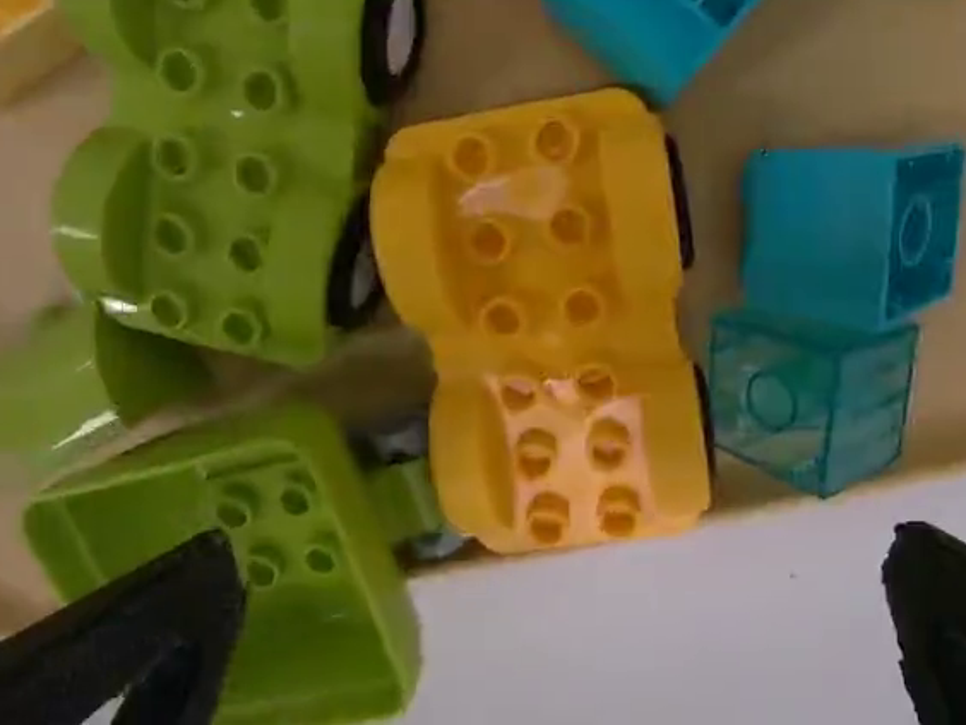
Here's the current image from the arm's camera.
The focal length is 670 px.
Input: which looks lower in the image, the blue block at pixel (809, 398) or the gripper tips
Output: The gripper tips are lower in the image.
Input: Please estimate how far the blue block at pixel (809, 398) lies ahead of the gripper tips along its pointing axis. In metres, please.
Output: 0.04m from the fingertips.
